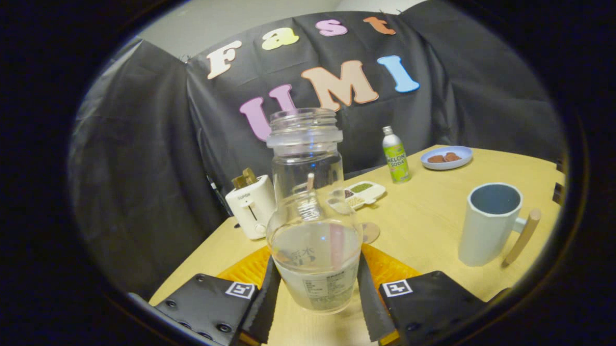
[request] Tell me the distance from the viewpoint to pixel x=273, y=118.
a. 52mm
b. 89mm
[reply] b
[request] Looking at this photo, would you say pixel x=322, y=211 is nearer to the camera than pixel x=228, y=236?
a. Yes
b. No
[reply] a
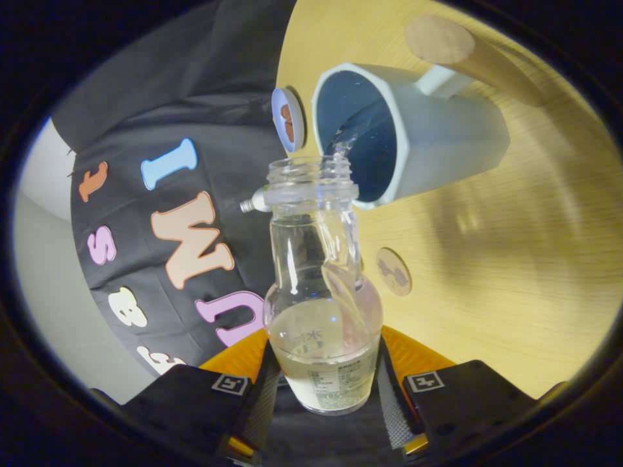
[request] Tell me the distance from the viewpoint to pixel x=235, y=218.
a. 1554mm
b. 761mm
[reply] b
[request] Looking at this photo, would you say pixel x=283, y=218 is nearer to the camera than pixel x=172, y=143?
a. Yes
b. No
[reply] a
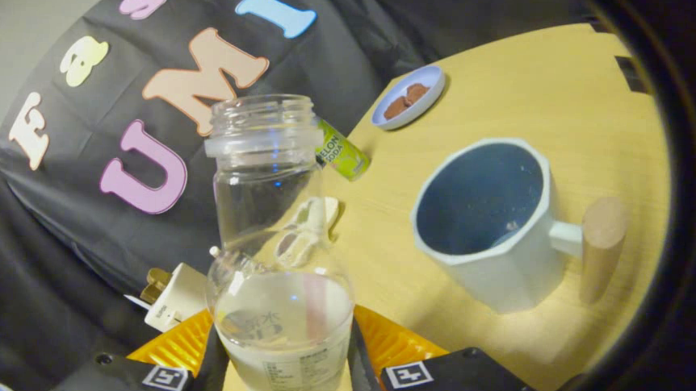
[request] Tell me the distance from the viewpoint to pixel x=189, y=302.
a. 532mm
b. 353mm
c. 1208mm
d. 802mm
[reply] b
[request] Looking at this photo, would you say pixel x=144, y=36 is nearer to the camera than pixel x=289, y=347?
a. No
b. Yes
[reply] a
